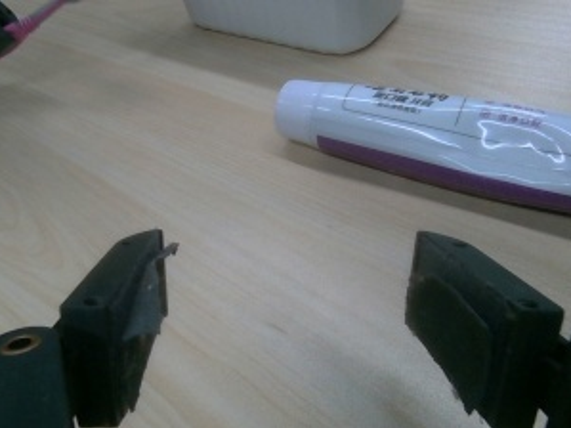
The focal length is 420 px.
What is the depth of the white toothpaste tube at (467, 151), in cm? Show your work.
Actual span ≈ 3.4 cm
Edge pixels: (460, 190), (478, 100)
Apparent span = sqrt((478 - 460)^2 + (190 - 100)^2) = 92 px
Distance = focal length * actual span / apparent span = 420 * 3.4 / 92 = 15.5 cm
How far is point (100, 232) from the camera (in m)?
0.20
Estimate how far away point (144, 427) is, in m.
0.14
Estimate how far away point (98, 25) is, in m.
0.34
